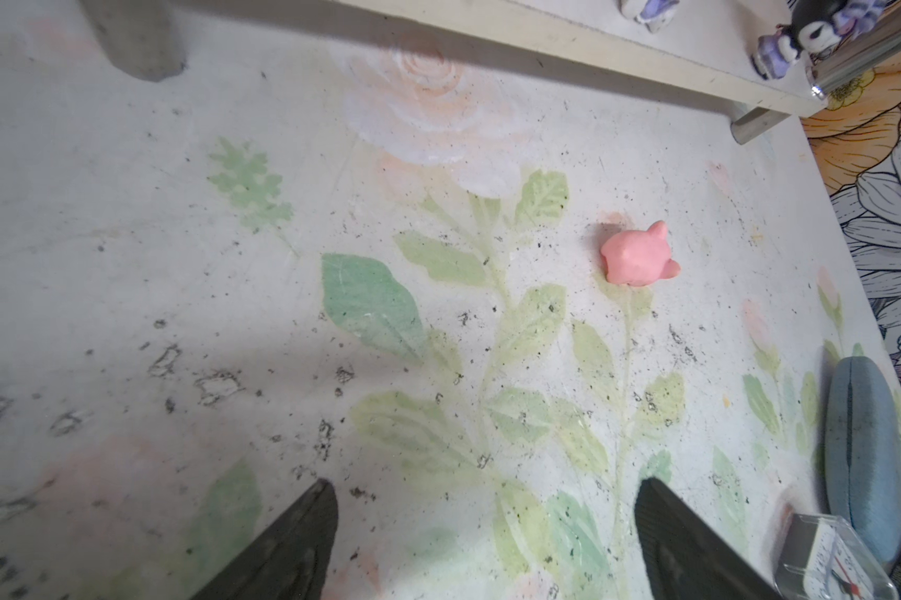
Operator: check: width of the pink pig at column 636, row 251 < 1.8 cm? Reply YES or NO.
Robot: NO.
